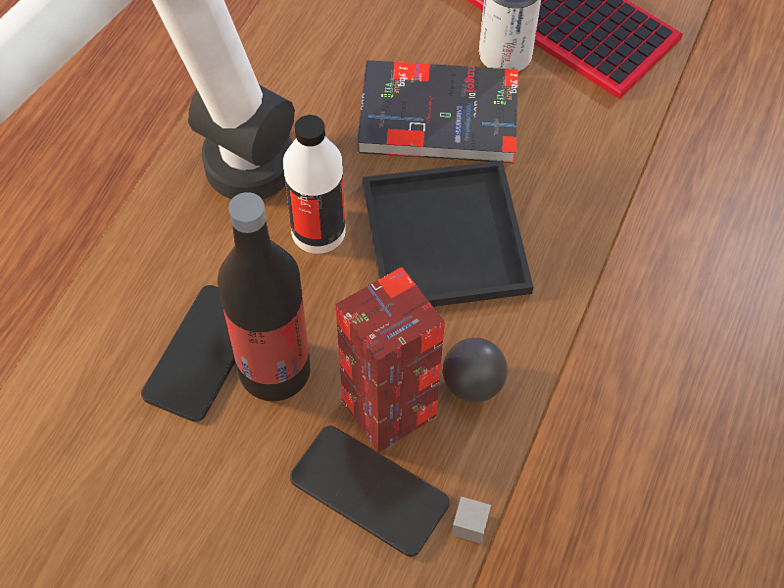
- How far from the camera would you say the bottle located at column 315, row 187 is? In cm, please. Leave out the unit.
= 123
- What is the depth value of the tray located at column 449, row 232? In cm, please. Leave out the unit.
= 135
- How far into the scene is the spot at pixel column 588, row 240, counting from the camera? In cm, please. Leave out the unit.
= 135
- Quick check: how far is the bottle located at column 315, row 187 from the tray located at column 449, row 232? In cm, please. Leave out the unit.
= 19
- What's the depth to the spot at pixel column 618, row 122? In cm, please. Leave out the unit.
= 144
